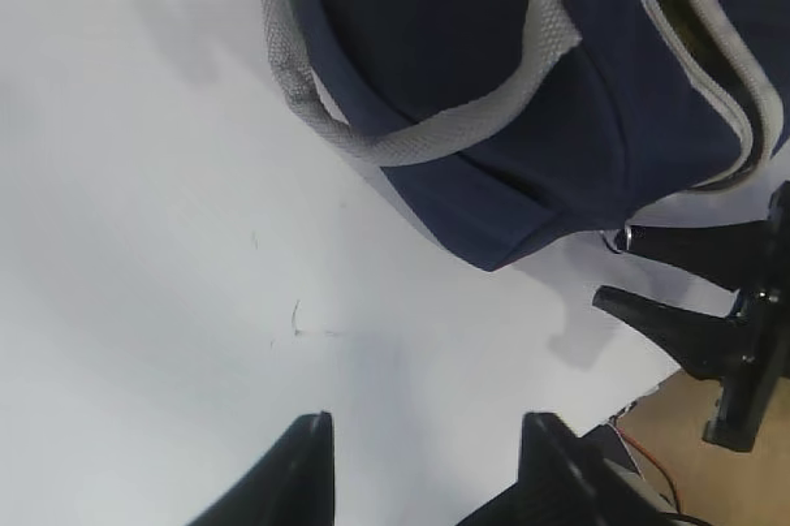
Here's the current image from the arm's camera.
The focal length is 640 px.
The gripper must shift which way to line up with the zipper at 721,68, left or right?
right
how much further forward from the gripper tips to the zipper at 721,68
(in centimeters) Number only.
10.6
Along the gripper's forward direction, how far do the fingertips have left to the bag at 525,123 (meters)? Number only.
0.122
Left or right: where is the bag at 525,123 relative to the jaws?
right
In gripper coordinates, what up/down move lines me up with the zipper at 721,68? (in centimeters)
up: 6.6
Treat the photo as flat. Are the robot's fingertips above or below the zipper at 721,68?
below
